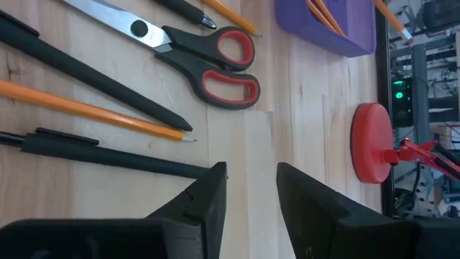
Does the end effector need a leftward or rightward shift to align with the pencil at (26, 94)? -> Left.
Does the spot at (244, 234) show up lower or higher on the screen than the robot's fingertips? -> Lower.
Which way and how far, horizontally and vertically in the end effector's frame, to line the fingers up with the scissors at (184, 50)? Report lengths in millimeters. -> Left by 46 mm, up by 51 mm.
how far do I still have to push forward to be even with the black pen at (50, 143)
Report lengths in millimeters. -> 14 mm.
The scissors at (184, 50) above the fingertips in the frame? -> Yes.
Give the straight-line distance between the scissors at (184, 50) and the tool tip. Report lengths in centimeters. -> 11.4 cm.
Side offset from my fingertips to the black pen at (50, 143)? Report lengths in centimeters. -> Left by 10.4 cm.
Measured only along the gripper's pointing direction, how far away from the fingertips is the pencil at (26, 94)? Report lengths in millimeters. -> 20 mm.
